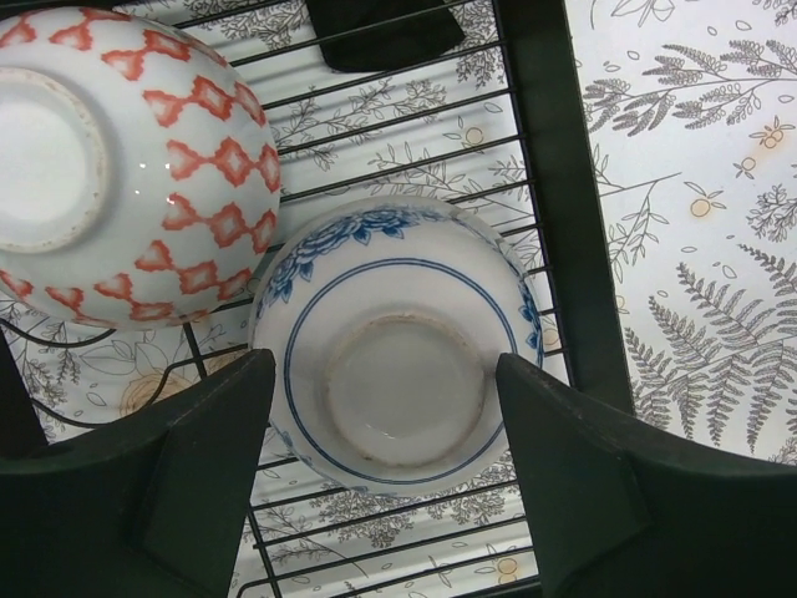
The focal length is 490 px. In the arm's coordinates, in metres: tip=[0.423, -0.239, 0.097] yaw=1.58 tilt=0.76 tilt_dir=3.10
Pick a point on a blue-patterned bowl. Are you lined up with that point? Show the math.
Blue-patterned bowl: pixel (389, 310)
Where the gripper would land if it went straight down: (384, 362)
Gap right in the image: about 0.001 m
Gap up in the image: about 0.017 m
Image right, in the arm's axes = (cos(yaw), sin(yaw)) = (cos(1.58), sin(1.58)) = (-0.009, 1.000)
Image up, in the arm's axes = (-sin(yaw), cos(yaw)) = (-1.000, -0.009)
Move = gap right * image right + gap up * image up = 0.001 * (-0.009, 1.000) + 0.017 * (-1.000, -0.009) = (-0.017, 0.001) m
New position = tip + move = (0.423, -0.239) + (-0.017, 0.001) = (0.406, -0.238) m
Distance to move = sqrt((-0.017)^2 + 0.001^2) = 0.017 m
Lined up (within 0.02 m)? 0.017 < 0.02, so yes
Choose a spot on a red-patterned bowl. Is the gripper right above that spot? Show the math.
Red-patterned bowl: pixel (140, 167)
Where the gripper would land if it went straight down: (384, 362)
Gap right in the image: about -0.071 m
Gap up in the image: about 0.058 m
Image right, in the arm's axes = (cos(yaw), sin(yaw)) = (cos(1.58), sin(1.58)) = (-0.009, 1.000)
Image up, in the arm's axes = (-sin(yaw), cos(yaw)) = (-1.000, -0.009)
Move = gap right * image right + gap up * image up = -0.071 * (-0.009, 1.000) + 0.058 * (-1.000, -0.009) = (-0.057, -0.072) m
New position = tip + move = (0.423, -0.239) + (-0.057, -0.072) = (0.366, -0.311) m
Distance to move = sqrt((-0.057)^2 + (-0.072)^2) = 0.092 m
Lined up (within 0.02 m)? 0.092 >= 0.02, so no
